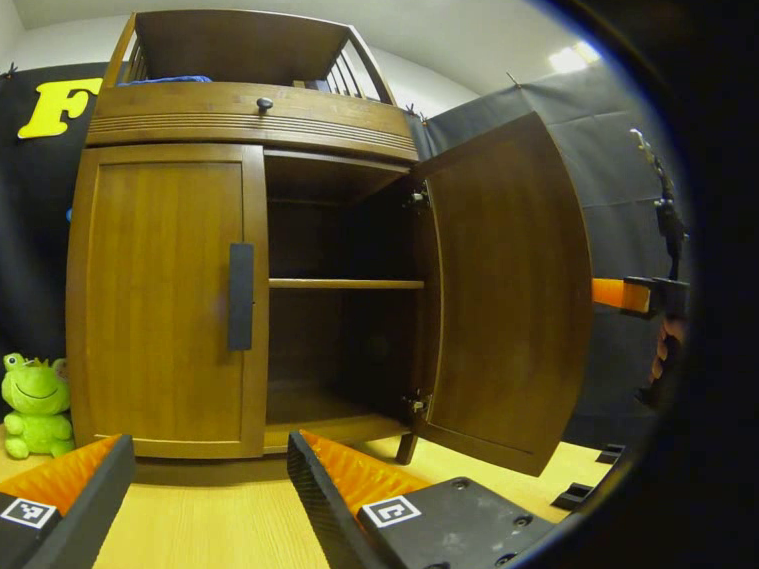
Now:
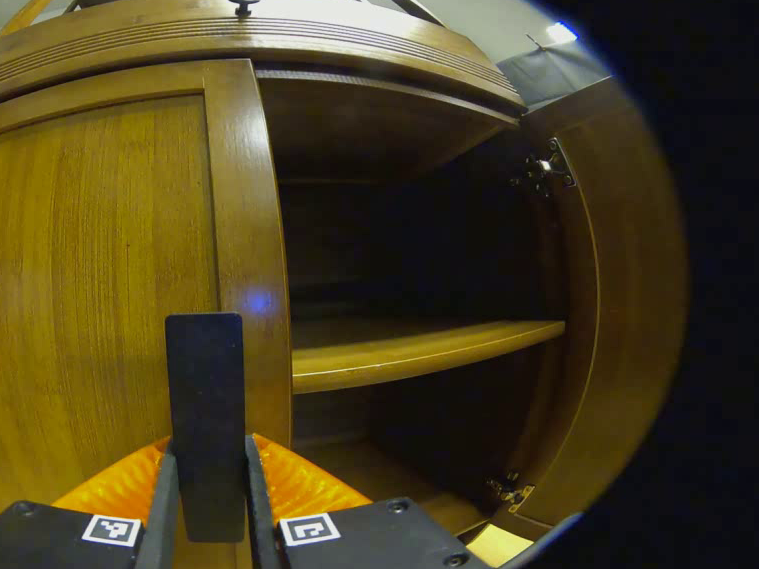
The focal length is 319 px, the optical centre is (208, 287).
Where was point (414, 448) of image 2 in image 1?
[359, 385]
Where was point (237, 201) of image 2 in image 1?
[253, 212]
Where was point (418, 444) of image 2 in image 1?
[361, 381]
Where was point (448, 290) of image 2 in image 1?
[372, 270]
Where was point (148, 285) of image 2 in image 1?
[218, 240]
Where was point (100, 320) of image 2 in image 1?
[197, 252]
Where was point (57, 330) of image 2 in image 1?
[177, 256]
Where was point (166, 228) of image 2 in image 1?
[226, 220]
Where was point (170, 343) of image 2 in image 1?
[232, 254]
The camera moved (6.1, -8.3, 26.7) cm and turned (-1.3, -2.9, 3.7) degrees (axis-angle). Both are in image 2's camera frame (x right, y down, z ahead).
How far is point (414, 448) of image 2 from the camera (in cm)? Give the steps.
Same point in image 1: (359, 385)
Lens distortion: too large to triangulate
Depth by eye: about 39.5 cm
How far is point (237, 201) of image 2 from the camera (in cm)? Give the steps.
Same point in image 1: (253, 212)
Lens distortion: too large to triangulate
Depth by eye: about 16.1 cm
